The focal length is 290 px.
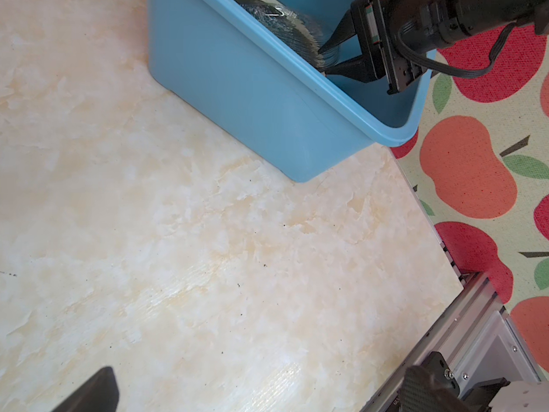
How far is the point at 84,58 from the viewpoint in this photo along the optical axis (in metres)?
0.37

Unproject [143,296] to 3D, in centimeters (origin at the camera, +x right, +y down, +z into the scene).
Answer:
(-14.8, 9.5, 32.2)

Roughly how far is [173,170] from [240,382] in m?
0.26

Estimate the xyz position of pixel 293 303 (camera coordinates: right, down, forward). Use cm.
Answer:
(2.4, 12.5, 40.1)

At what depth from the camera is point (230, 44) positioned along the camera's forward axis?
288mm

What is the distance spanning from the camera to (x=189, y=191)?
14.98 inches

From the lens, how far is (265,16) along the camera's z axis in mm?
438

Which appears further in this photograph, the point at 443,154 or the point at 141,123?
the point at 443,154

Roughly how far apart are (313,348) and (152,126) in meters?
0.35

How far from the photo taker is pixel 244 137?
409mm

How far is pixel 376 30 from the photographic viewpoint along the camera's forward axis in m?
0.28

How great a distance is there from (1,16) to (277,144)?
0.36 m

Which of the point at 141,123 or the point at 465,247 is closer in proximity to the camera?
the point at 141,123

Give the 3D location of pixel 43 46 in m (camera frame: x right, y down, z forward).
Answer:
(-0.286, -0.184, 0.353)

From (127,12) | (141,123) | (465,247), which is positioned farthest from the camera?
(465,247)

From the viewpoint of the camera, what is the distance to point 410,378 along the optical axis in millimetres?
92

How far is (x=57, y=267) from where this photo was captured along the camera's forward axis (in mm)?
295

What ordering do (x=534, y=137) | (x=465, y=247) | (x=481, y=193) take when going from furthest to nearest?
(x=465, y=247)
(x=481, y=193)
(x=534, y=137)

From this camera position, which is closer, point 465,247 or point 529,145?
point 529,145

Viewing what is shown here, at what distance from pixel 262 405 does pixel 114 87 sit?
0.42 metres

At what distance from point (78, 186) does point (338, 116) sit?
29.5 cm

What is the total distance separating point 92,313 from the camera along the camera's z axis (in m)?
0.30

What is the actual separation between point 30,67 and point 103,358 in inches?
12.84
